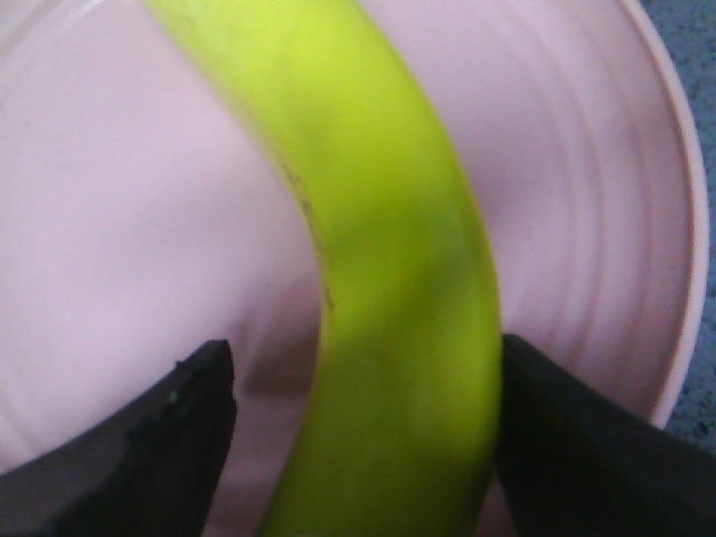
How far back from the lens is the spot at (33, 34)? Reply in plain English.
The depth is 149 mm.
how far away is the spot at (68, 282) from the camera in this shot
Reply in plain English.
138 mm or so.
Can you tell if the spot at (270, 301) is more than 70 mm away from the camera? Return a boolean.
true
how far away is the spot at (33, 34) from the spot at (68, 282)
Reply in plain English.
Close to 68 mm.
